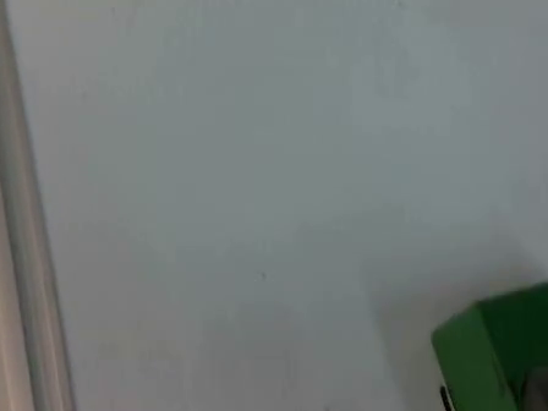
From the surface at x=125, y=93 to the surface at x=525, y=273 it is 147 mm.
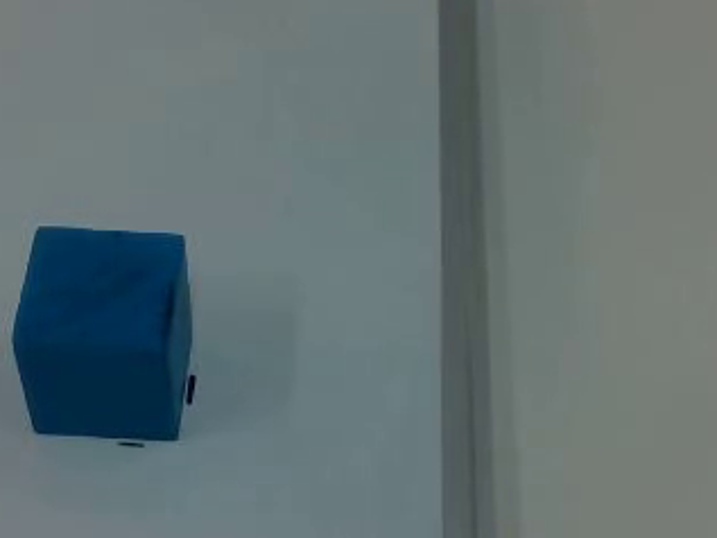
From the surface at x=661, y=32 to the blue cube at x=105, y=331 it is 314 mm.
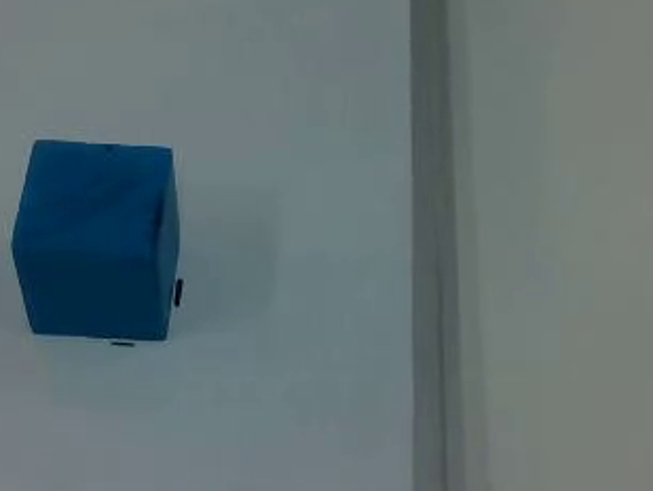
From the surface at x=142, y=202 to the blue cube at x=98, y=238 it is 21 mm.
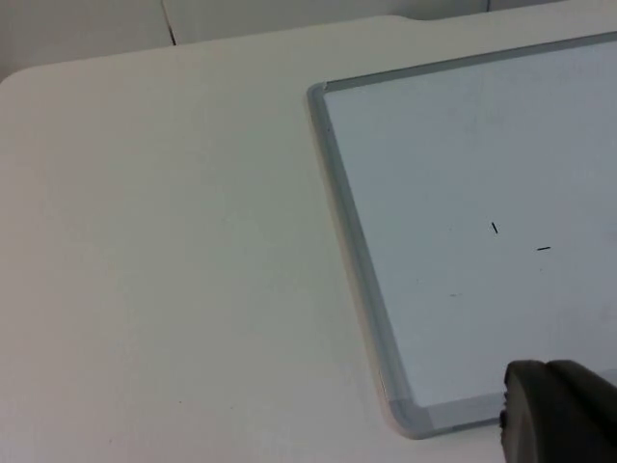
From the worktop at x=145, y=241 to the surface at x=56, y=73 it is 319 mm.
